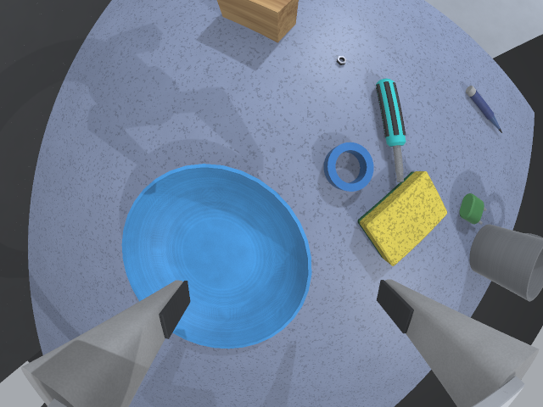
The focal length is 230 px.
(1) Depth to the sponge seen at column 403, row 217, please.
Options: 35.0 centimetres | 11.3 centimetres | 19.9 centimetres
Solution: 19.9 centimetres
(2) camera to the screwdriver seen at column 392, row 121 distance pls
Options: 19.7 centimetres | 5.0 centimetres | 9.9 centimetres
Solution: 19.7 centimetres
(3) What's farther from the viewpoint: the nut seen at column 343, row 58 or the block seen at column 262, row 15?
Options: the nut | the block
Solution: the nut
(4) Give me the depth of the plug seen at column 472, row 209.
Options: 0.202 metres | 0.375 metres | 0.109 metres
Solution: 0.202 metres
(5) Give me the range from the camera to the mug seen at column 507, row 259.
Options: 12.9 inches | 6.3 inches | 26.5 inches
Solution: 6.3 inches
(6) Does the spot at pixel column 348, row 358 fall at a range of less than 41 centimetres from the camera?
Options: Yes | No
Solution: Yes
